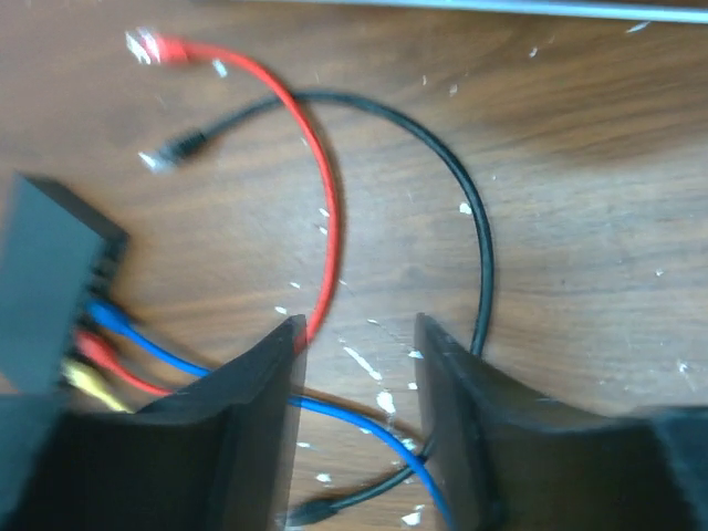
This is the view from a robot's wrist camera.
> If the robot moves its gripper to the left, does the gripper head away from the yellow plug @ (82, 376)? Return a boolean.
false
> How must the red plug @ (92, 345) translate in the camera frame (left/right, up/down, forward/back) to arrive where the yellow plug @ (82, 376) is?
left by 1.3 centimetres / down by 2.5 centimetres / forward by 0.8 centimetres
